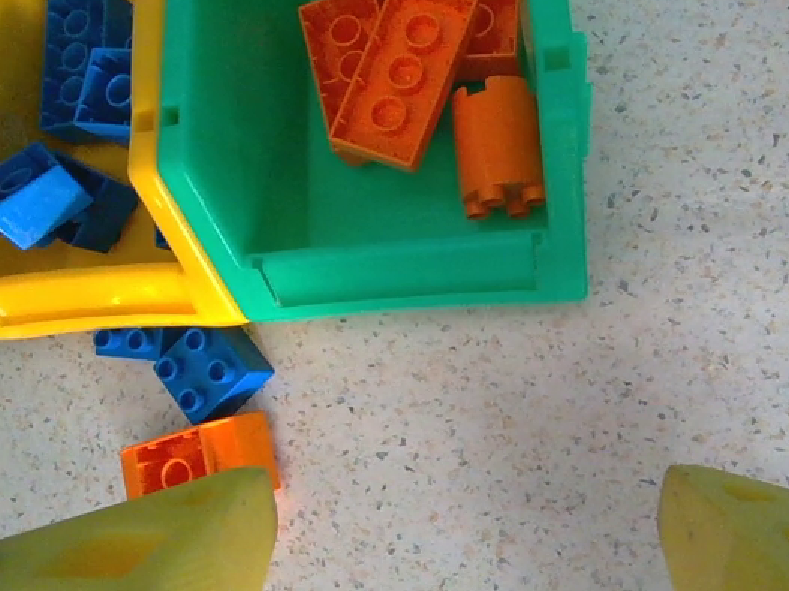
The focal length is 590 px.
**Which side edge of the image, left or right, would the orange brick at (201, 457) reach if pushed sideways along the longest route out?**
Right.

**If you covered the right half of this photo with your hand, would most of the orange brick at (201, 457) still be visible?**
Yes.

